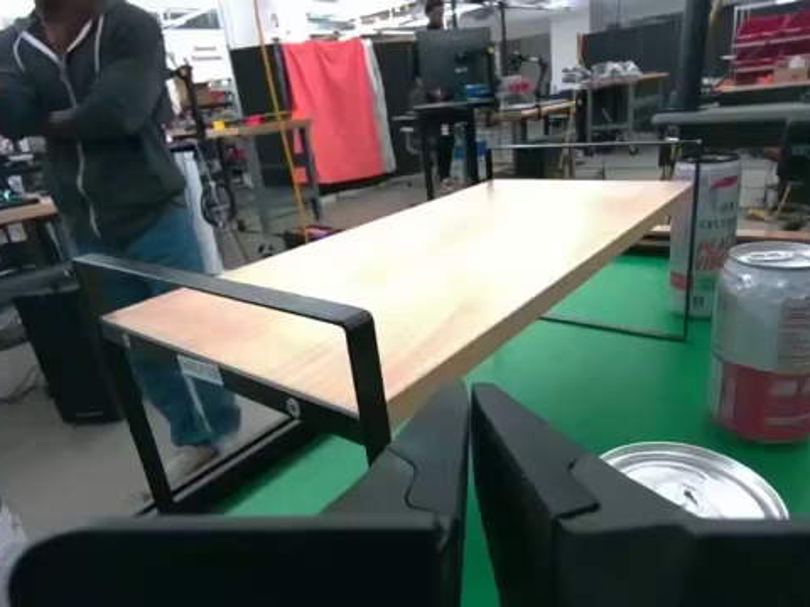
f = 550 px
<question>I'm the arm. In my wrist camera, how far is the silver-topped can @ 701,479 above or below where I'm pointing?</question>
<answer>6.0 inches down</answer>
<question>The silver-topped can @ 701,479 — how far ahead of the fingertips along the approach axis?</question>
<answer>6.9 inches</answer>
<question>Which way to the silver-topped can @ 701,479 from the tool tip, left or right?</question>
<answer>right</answer>
